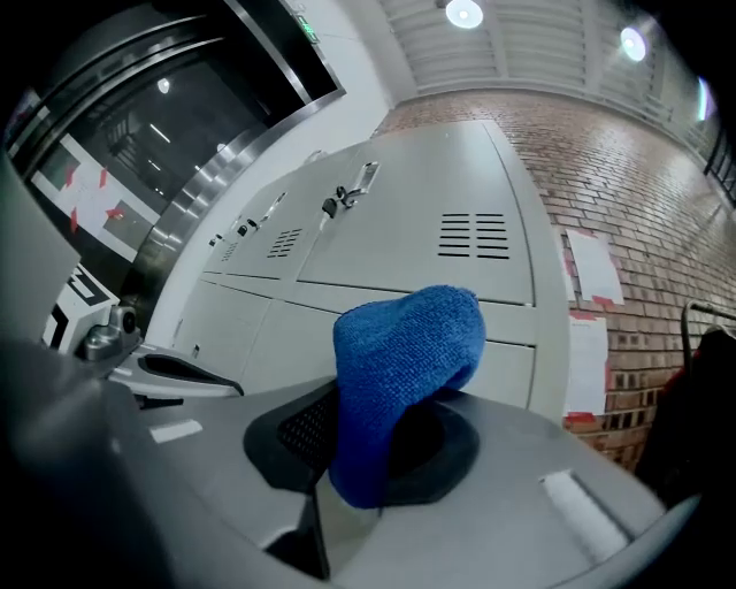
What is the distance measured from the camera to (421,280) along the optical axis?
0.497ft

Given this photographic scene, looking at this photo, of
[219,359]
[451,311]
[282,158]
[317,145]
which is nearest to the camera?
[451,311]

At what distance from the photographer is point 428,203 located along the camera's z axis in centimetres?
19.1

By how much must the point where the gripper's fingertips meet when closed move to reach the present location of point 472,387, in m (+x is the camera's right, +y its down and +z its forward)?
(0.078, 0.013, -0.007)

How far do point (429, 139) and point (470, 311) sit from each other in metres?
0.37

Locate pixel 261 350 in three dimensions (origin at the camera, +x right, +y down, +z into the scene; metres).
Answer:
(-0.135, 0.075, 0.194)

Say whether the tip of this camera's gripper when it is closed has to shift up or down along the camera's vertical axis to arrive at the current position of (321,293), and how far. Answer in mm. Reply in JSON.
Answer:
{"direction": "up", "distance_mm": 50}

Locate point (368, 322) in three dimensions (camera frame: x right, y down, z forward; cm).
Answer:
(0.0, 1.8, 9.5)

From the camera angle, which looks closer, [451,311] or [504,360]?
[451,311]

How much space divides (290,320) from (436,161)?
31.3 centimetres

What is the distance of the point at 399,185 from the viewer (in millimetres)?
230

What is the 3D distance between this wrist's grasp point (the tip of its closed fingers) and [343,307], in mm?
77

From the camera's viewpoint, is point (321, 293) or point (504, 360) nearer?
point (504, 360)

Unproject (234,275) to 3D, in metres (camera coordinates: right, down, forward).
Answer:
(-0.298, -0.035, 0.331)

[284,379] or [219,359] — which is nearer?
[284,379]

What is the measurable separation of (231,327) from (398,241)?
11.65 inches

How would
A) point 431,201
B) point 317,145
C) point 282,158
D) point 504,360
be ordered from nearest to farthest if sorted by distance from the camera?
point 504,360
point 431,201
point 282,158
point 317,145

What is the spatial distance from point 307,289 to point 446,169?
0.26 metres

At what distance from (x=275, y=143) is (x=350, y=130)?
0.91 metres

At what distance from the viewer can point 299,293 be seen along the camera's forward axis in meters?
0.21

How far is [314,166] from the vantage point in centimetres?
44.3

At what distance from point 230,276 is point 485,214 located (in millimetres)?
480

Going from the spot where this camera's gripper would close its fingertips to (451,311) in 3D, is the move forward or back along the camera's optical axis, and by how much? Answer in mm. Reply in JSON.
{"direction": "back", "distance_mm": 34}

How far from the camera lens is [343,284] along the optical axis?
186 mm

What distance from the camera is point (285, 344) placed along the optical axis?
182 millimetres

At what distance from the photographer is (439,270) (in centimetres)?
14.8

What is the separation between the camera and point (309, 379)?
0.15 m
